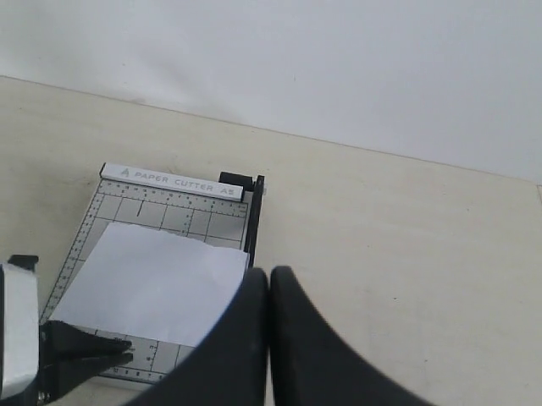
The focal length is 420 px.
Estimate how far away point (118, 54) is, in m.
0.544
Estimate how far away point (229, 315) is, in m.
0.090
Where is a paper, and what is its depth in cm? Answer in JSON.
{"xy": [147, 283], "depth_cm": 42.2}
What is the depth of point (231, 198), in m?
0.486
